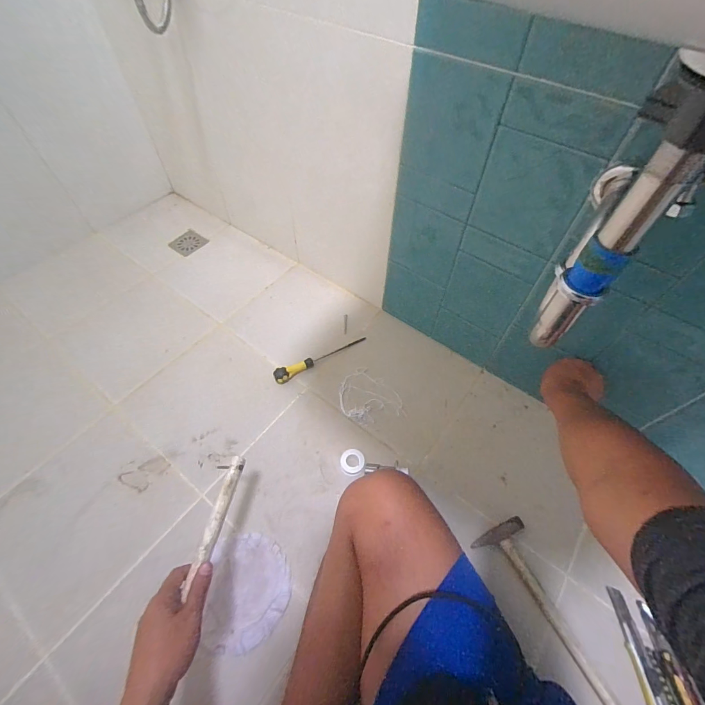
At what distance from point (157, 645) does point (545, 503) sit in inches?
26.59

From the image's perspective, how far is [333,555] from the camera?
0.546m

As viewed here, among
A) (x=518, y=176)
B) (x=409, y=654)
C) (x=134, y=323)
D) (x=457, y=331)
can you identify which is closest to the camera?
(x=409, y=654)

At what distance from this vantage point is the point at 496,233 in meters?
0.621

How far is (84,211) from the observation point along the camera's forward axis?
106.1 cm

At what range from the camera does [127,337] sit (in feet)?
3.235

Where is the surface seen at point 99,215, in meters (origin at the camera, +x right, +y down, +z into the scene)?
(-0.793, -0.428, 1.115)

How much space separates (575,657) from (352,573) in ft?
1.258

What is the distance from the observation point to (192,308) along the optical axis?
99.8cm

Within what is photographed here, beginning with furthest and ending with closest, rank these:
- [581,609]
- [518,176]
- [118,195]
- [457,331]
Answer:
[118,195] → [457,331] → [581,609] → [518,176]

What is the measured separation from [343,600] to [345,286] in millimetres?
769

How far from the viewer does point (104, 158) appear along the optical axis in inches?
44.89

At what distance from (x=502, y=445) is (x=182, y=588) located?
635 millimetres

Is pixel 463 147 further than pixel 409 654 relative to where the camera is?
Yes

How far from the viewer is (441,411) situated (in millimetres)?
814

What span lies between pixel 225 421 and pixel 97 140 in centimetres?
100.8

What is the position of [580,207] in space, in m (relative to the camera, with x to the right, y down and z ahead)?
(0.325, -0.206, 0.507)

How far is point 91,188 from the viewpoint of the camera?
1.103 meters

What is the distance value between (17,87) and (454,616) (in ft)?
4.872

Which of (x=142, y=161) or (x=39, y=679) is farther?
(x=142, y=161)

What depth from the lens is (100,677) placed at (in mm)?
561

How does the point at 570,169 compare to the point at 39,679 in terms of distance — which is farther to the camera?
the point at 39,679

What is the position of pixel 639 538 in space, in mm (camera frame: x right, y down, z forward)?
(213, 138, 264)
